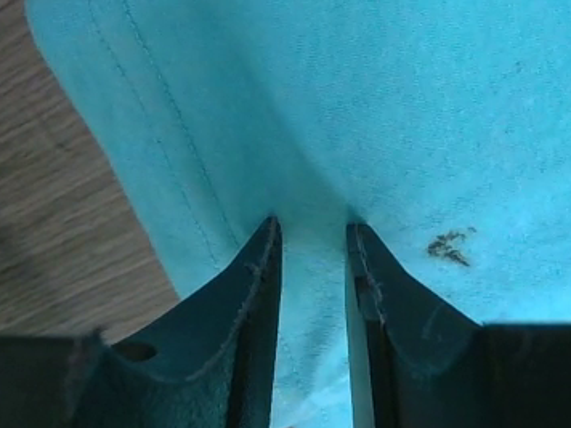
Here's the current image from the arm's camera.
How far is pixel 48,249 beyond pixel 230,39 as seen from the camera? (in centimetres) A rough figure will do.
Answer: 4 cm
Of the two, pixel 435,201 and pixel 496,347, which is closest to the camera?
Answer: pixel 496,347
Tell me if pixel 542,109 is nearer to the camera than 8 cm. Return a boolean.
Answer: false
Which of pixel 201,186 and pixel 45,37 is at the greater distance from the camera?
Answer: pixel 201,186
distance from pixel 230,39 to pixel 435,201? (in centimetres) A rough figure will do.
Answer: 6 cm
